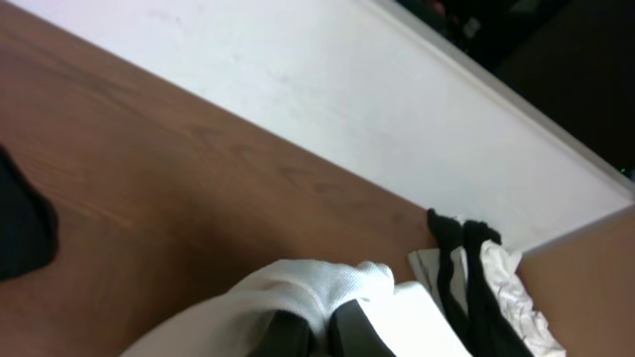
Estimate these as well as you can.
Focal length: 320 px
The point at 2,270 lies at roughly 14.5 inches from the camera.
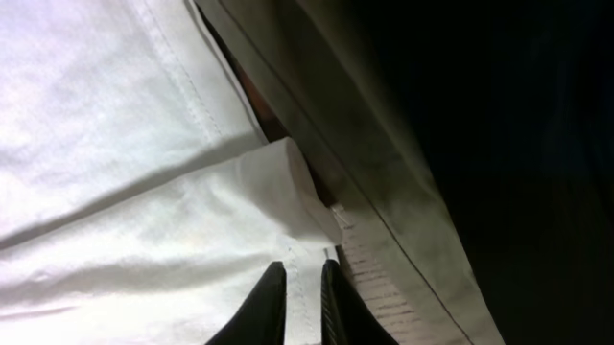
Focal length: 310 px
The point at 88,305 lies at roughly 6.0 inches from the camera.
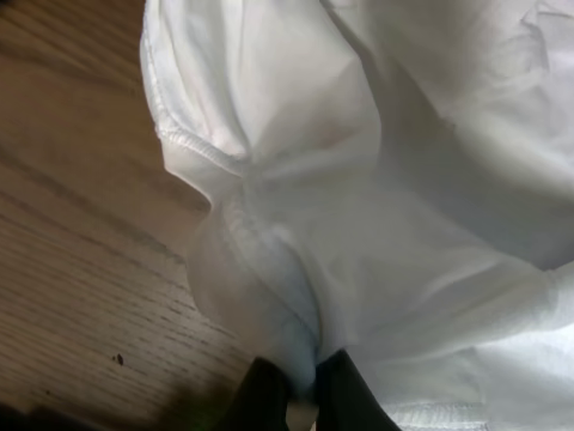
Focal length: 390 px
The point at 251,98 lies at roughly 8.1 inches from the camera.
